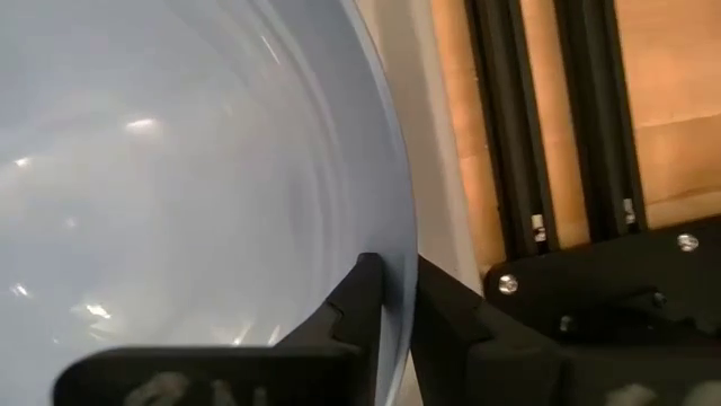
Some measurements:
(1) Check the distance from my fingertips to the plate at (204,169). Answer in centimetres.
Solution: 9 cm
